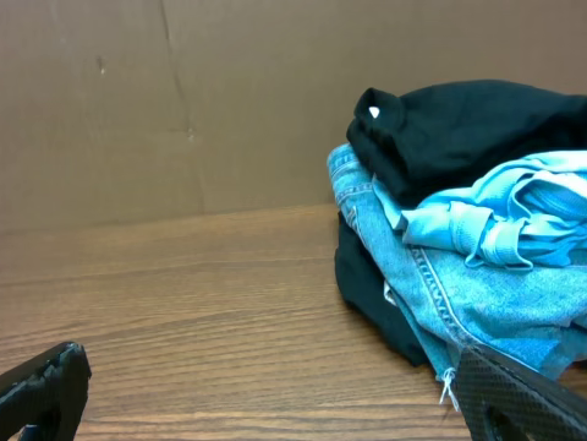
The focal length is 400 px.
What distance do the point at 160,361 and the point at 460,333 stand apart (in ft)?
0.819

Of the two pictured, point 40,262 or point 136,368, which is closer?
point 136,368

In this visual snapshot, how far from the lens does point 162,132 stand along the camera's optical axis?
57.1 cm

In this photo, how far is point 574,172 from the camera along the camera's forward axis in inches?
11.95

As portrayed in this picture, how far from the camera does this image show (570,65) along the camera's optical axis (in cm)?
56.7

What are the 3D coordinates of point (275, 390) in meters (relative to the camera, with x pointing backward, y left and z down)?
(-0.315, 0.014, 0.135)

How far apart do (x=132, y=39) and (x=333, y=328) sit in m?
0.444

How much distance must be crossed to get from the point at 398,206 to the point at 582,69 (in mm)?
419

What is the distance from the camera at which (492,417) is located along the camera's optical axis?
85mm

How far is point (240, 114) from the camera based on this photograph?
1.862 ft

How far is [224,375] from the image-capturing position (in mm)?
332

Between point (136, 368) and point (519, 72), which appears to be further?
point (519, 72)

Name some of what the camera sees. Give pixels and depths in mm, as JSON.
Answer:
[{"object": "T-shirt", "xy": [495, 123], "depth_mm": 356}, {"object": "small white label", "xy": [376, 110], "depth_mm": 454}, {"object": "cardboard wall", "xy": [129, 110], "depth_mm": 553}]

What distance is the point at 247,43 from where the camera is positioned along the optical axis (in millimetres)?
525

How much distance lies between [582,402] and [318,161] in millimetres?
555

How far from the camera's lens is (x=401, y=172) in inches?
14.63

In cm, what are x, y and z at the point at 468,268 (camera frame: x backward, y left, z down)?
(-31.5, -13.6, 3.7)

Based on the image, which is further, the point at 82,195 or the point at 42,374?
the point at 82,195
